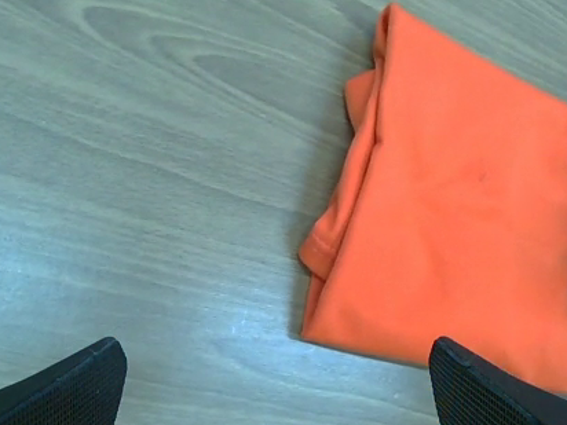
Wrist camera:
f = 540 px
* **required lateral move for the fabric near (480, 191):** right
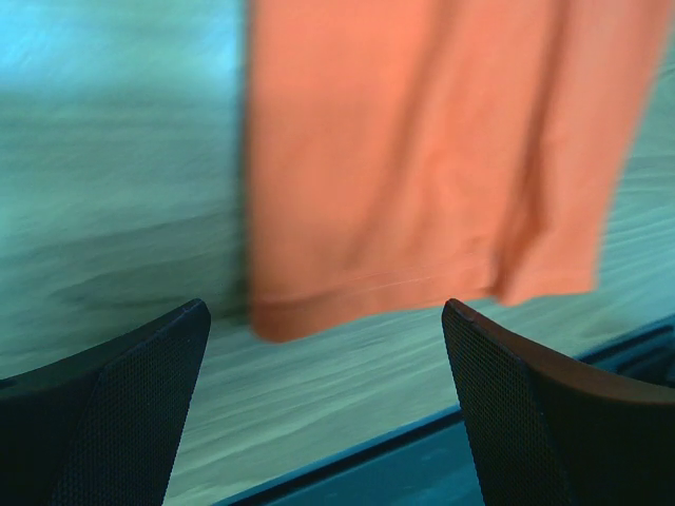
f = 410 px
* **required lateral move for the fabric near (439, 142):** right
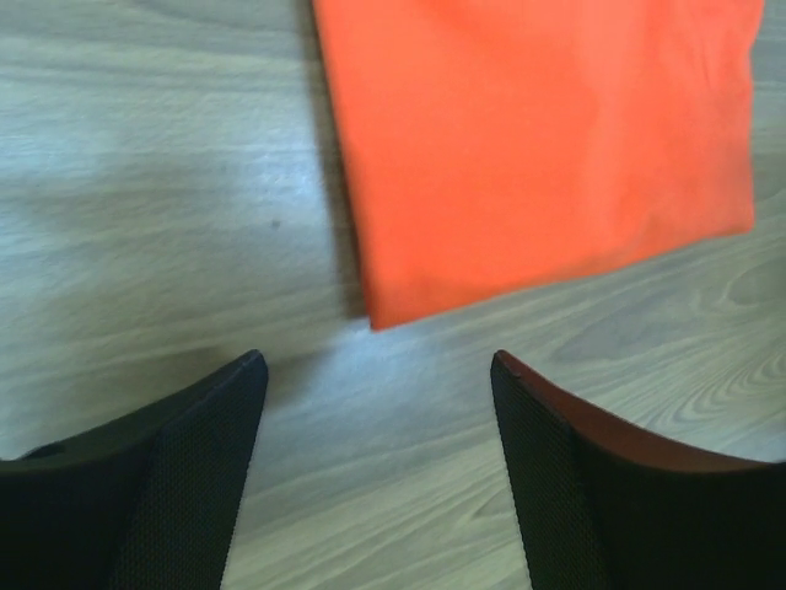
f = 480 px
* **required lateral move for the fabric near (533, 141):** right
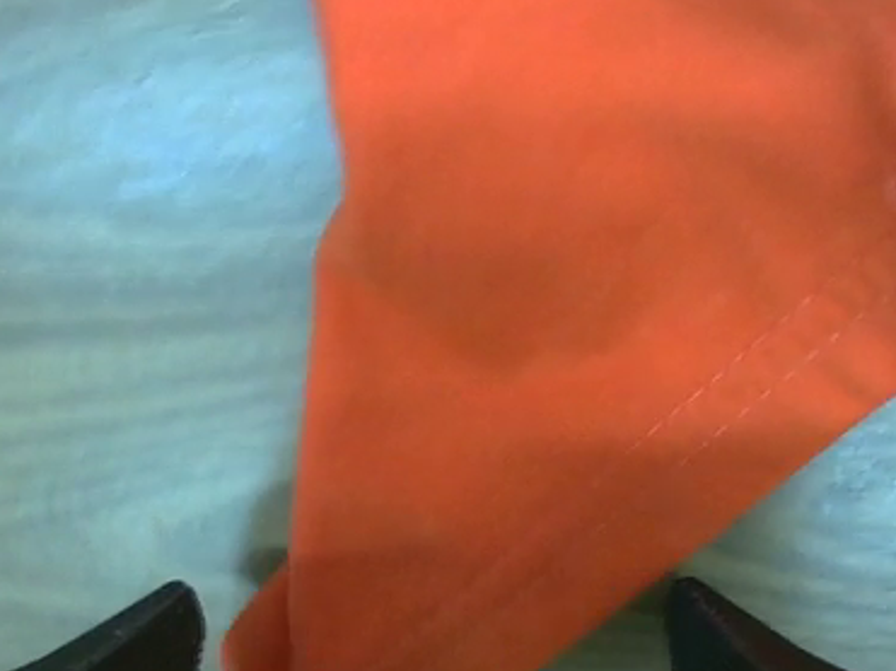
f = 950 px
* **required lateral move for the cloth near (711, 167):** right
